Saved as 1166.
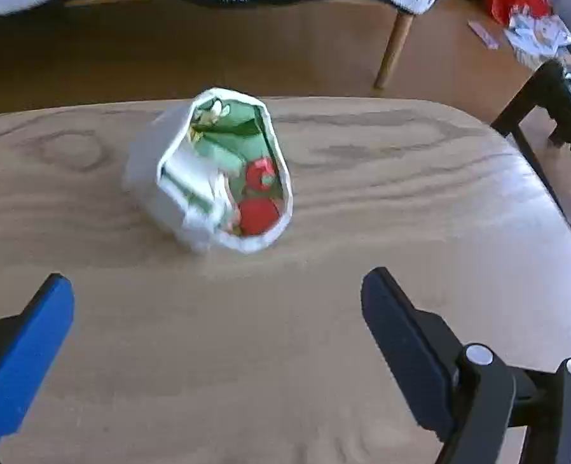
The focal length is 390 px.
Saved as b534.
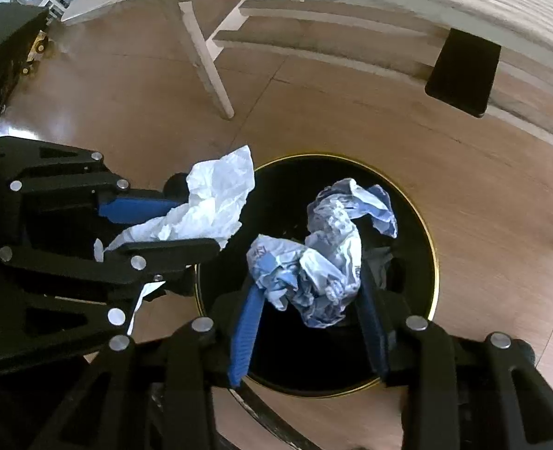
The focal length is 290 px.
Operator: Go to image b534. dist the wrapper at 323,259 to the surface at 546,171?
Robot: About 60.0 cm
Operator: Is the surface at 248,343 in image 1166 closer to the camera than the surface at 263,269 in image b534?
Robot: No
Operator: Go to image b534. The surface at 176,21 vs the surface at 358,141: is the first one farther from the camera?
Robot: No
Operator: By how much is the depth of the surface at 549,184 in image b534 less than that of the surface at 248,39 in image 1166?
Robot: 63.4 cm
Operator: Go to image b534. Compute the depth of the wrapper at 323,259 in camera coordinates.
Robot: About 10.0 cm
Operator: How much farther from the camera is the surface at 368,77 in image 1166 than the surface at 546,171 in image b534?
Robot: 64.8 cm
